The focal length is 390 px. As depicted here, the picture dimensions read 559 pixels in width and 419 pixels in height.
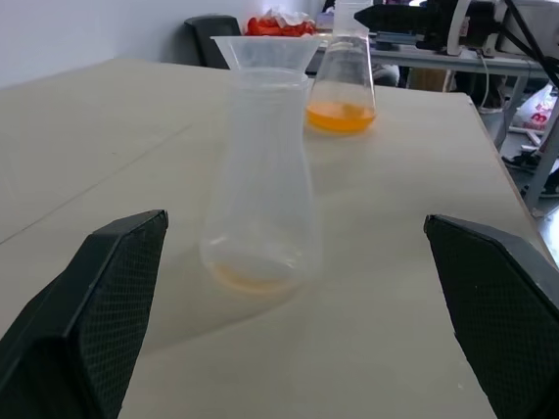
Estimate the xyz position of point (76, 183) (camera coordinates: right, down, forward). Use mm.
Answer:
(-195, -25, 364)

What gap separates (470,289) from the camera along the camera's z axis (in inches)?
3.24

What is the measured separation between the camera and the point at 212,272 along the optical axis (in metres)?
0.259

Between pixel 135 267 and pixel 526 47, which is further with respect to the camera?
pixel 526 47

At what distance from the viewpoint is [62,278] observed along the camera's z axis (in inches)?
2.54

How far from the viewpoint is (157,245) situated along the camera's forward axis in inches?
3.72

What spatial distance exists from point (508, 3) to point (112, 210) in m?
0.393

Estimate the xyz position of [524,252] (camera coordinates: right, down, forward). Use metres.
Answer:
(0.046, 0.008, 0.073)

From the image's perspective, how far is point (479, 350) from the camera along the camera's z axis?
78 mm

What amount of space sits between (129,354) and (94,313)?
0.69 inches

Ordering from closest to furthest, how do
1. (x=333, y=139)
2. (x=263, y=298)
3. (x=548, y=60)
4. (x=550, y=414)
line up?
1. (x=550, y=414)
2. (x=263, y=298)
3. (x=548, y=60)
4. (x=333, y=139)

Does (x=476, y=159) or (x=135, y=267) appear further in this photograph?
(x=476, y=159)

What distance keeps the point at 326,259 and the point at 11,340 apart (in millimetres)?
234

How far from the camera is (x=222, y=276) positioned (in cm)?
25.7

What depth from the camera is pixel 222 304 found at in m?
0.237

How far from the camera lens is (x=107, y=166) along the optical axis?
39.9 centimetres
